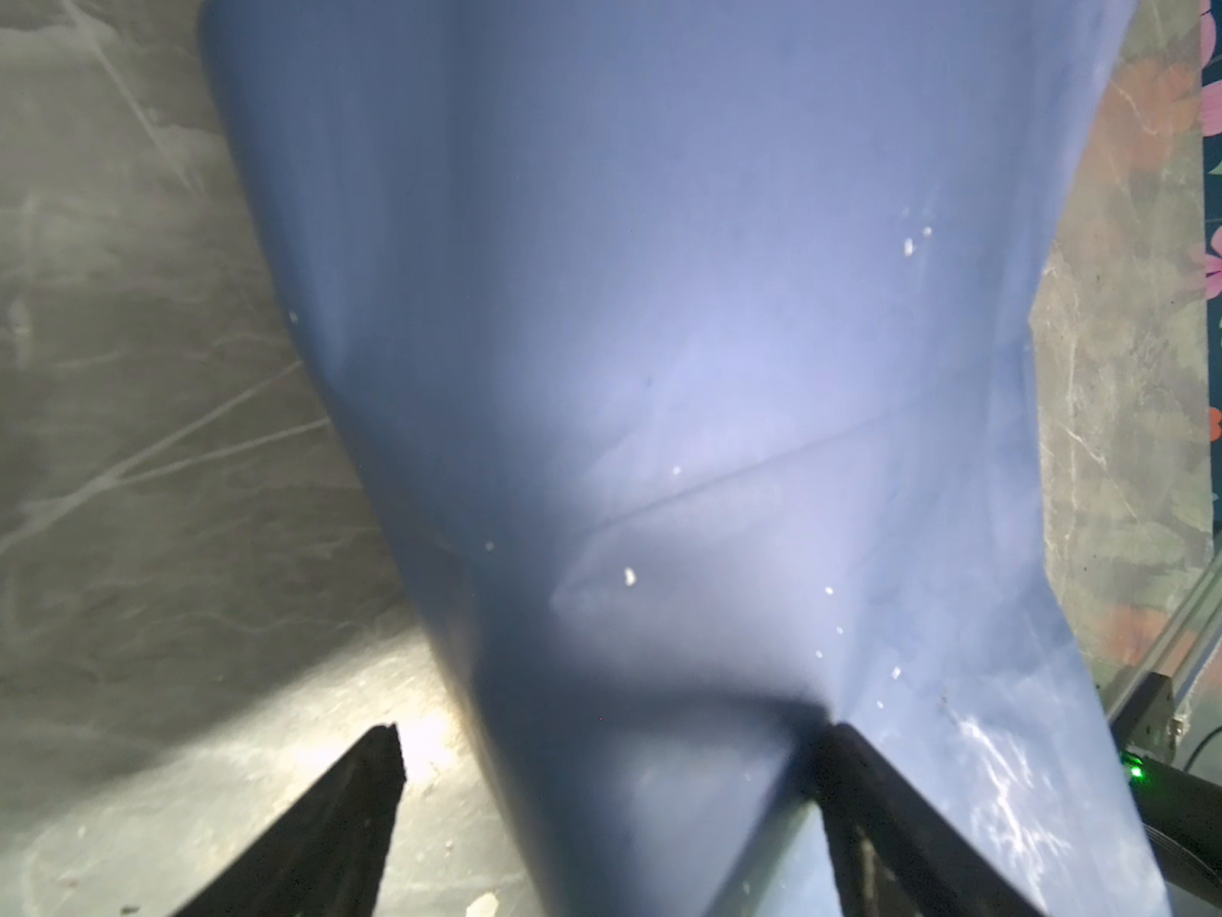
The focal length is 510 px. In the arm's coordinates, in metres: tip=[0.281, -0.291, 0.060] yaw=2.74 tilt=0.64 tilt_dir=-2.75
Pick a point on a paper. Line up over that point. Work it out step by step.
Paper: pixel (701, 317)
Spot straight below the gripper: (608, 758)
Error right in the image ≈ -0.010 m (measured parallel to the ground, though from here the point appears right of the landing spot)
Error up in the image ≈ 0.066 m
Image right, in the arm's axes = (cos(yaw), sin(yaw)) = (cos(2.74), sin(2.74)) = (-0.920, 0.391)
Image up, in the arm's axes = (-sin(yaw), cos(yaw)) = (-0.391, -0.920)
Move = error right × image right + error up × image up = -0.010 × (-0.920, 0.391) + 0.066 × (-0.391, -0.920) = (-0.017, -0.065) m
Goal = tip + move = (0.281, -0.291) + (-0.017, -0.065) = (0.264, -0.356) m
Distance to move = √((-0.017)² + (-0.065)²) = 0.067 m
Lined up to begin with (within 0.02 m)? 0.067 ≥ 0.02, so no
